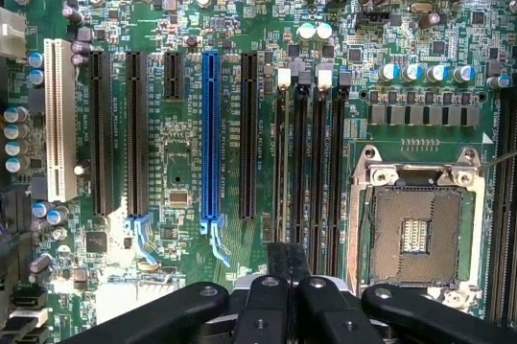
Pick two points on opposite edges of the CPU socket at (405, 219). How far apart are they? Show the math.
True size ≈ 7.7 cm
Edge pixels: (348, 219), (483, 221)
Size in pixels = sqrt((483 - 348)^2 + (221 - 219)^2) = 135 px
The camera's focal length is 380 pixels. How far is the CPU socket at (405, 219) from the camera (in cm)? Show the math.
Distance from the camera = focal length * true size / size in pixels = 380 * 7.7 / 135 = 21.7 cm
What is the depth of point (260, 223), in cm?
21.4
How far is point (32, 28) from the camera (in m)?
0.20
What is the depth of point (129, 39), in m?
0.21
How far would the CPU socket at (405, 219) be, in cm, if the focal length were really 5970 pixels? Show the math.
Distance from the camera = focal length * true size / size in pixels = 5970 * 7.7 / 135 = 340.5 cm
